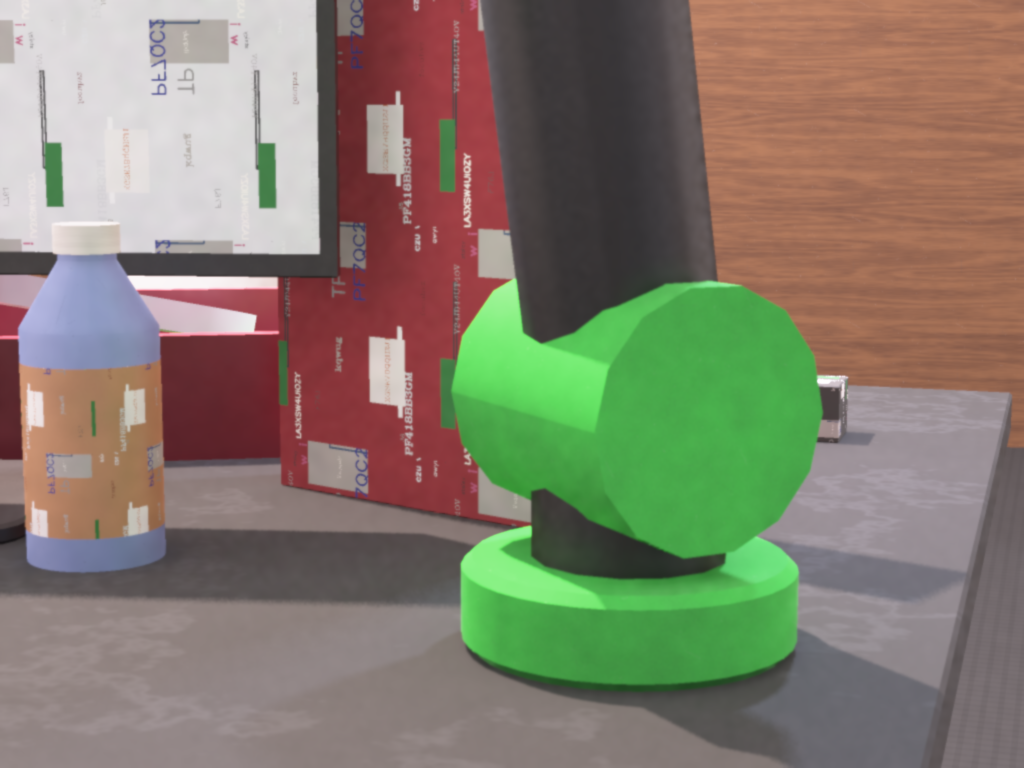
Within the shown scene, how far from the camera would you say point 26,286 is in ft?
3.566

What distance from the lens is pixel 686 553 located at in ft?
2.080

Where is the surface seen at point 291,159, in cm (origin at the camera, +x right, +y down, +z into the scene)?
(-10.9, -11.1, 88.0)

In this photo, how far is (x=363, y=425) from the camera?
0.943 meters

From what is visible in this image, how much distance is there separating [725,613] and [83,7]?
1.519 ft

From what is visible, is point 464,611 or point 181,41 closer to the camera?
point 464,611

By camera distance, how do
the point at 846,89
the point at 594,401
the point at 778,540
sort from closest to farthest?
the point at 594,401
the point at 778,540
the point at 846,89

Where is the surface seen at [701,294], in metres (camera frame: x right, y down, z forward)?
(0.066, -0.031, 0.623)

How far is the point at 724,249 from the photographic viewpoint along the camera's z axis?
4.771 metres

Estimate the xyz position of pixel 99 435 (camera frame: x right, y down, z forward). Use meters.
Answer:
(-0.183, 0.023, 0.789)

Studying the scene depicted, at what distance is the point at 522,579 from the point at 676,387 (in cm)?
9.2

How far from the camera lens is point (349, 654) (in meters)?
0.676

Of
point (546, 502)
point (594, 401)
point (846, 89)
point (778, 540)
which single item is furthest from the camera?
point (846, 89)

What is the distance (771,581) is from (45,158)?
1.464 feet

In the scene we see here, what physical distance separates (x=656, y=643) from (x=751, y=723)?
0.046 metres

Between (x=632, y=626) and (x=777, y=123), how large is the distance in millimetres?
4207

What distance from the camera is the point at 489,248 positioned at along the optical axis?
34.49 inches

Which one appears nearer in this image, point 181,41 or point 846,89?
point 181,41

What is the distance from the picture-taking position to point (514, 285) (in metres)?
0.700

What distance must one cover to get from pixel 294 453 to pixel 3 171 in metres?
0.216

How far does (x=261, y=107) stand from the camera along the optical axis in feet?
2.878

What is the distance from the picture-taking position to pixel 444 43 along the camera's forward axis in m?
0.879

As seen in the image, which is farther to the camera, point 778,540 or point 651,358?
point 778,540
